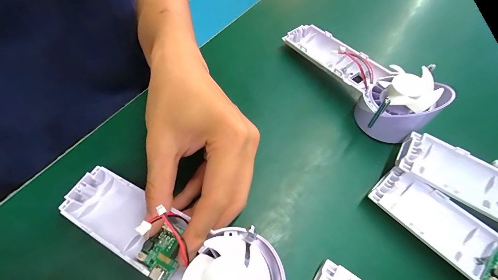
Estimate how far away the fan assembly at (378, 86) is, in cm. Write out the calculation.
Edges: (298, 26), (400, 143)
True span ≈ 16.1 cm
Span in pixels = √((400 − 298)² + (143 − 26)²) = 155 px
Focal length ≈ 230 px
Distance from the camera = focal length × true span ÷ span in pixels = 230 × 16.1 ÷ 155 = 23.9 cm
